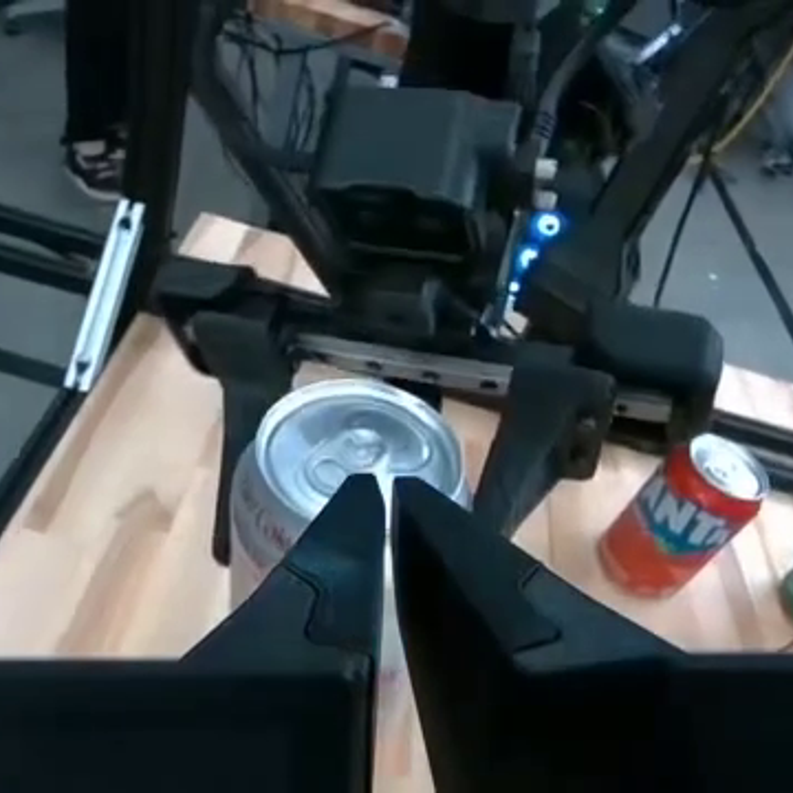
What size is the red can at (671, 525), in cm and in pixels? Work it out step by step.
Real size ≈ 13.0 cm
Edges: (615, 582), (745, 451)
Size in the image = sqrt((745 - 615)^2 + (582 - 451)^2) = 185 px
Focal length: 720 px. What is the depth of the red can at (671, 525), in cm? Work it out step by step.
Distance = focal length * real size / size in the image = 720 * 13.0 / 185 = 50.6 cm
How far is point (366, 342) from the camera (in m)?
0.247
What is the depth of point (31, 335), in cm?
175.8
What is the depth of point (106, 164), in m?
2.175
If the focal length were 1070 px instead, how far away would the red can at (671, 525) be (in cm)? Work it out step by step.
Distance = focal length * real size / size in the image = 1070 * 13.0 / 185 = 75.2 cm
